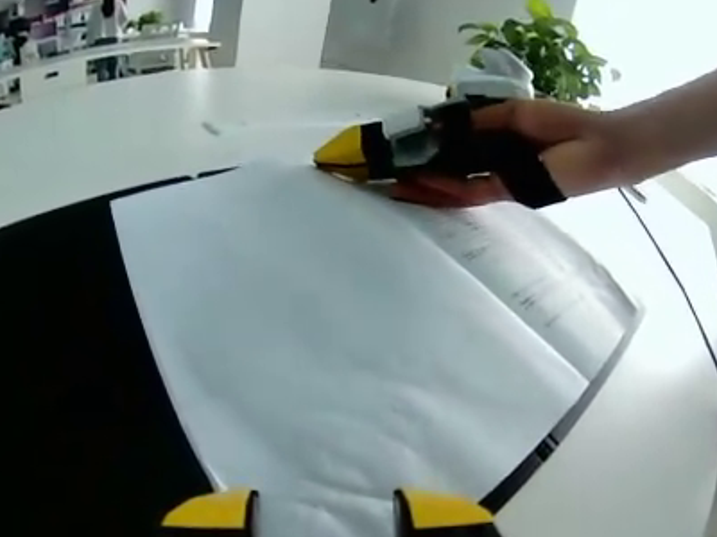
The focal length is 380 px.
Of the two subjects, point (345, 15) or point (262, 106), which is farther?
point (345, 15)

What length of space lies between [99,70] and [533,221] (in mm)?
4596

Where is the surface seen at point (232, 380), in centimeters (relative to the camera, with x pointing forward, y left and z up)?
(14.7, 5.3, -4.6)

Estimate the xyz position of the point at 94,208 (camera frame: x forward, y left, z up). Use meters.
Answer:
(0.236, 0.199, 0.053)

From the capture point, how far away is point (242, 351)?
0.16 metres

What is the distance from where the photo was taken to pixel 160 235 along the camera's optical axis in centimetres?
22.0

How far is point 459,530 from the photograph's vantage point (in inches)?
3.02

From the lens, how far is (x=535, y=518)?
0.12 metres

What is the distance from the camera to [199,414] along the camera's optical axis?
0.13m

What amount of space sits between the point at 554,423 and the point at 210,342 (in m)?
0.17

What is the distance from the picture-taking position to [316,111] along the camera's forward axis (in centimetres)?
54.6

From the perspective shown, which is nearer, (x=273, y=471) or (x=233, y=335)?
(x=273, y=471)

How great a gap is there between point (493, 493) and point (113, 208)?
29.9 centimetres

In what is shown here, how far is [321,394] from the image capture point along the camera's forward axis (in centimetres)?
15.0

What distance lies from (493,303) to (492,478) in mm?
111

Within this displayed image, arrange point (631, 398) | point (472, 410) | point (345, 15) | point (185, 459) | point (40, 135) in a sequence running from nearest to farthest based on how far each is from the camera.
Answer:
point (185, 459) < point (472, 410) < point (631, 398) < point (40, 135) < point (345, 15)

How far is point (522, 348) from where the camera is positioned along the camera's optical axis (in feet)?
0.63

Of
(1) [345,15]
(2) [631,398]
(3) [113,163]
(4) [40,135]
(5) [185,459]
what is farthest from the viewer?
(1) [345,15]

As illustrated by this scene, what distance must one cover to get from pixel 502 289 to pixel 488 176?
8.7 centimetres

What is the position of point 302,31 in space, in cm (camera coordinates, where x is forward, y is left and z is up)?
(252.0, 38.8, 188.0)

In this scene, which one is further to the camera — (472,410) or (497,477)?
(472,410)

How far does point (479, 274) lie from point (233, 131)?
327 mm

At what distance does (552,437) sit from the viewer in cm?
15.8
